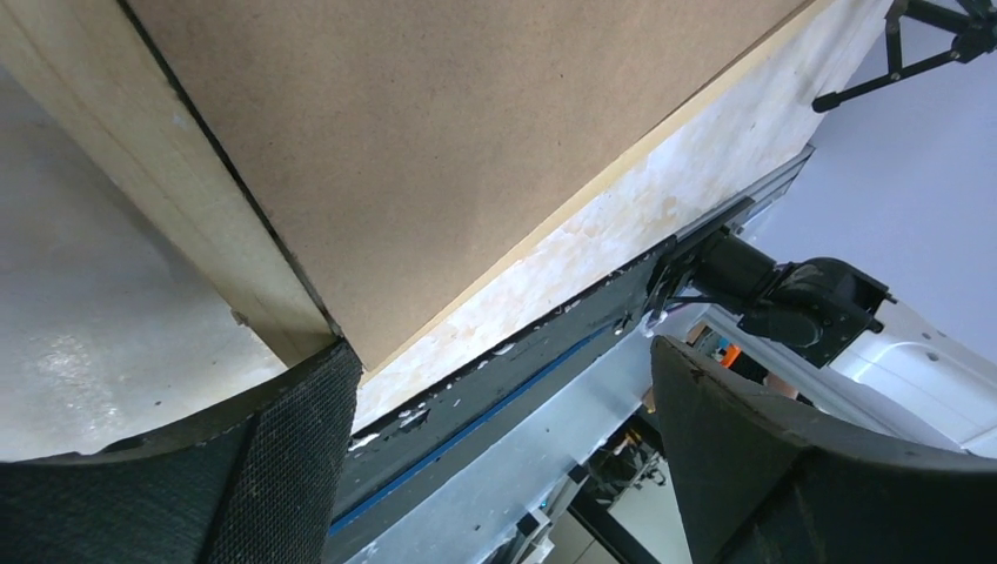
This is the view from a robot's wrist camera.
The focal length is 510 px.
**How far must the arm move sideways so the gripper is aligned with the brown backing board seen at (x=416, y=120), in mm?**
That's 22 millimetres to the left.

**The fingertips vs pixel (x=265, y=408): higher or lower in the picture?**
The fingertips are higher in the picture.

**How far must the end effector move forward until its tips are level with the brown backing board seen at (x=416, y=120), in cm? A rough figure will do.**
3 centimetres ahead.

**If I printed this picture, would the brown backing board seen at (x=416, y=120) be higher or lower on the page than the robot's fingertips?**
The brown backing board seen at (x=416, y=120) is higher in the picture.

